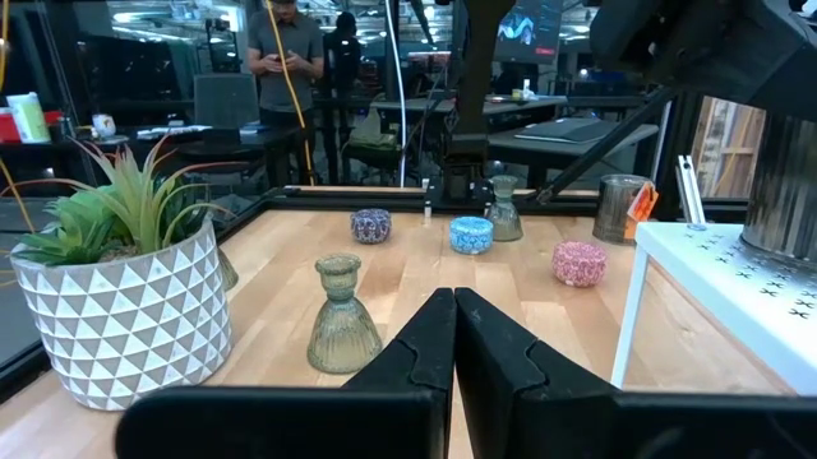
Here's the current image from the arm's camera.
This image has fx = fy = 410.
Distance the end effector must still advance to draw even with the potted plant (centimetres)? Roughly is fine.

16 cm.

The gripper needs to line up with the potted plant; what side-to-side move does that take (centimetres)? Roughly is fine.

Left by 21 cm.

